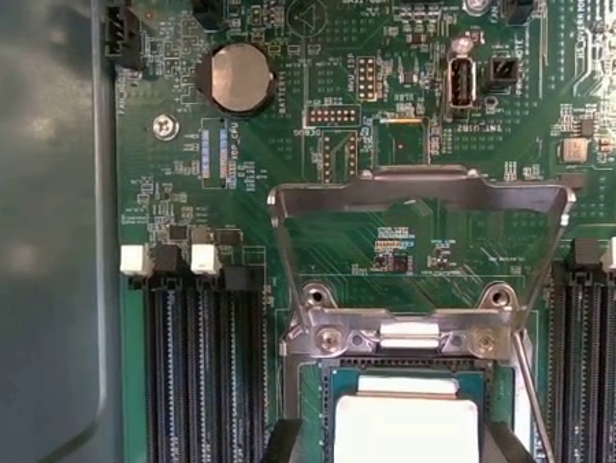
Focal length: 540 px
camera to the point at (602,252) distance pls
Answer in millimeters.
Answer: From the viewpoint of this photo, the point at (602,252) is 147 millimeters away.
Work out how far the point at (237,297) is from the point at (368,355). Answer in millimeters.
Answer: A string stretched from the point at (237,297) to the point at (368,355) would measure 44 millimeters.
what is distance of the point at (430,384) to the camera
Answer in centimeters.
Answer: In this image, the depth of the point at (430,384) is roughly 15.5 centimeters.
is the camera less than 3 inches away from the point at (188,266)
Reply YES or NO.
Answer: NO.
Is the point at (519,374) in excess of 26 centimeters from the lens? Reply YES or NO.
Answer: NO.
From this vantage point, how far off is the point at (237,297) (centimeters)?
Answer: The z-distance from the camera to the point at (237,297) is 16.8 centimeters.
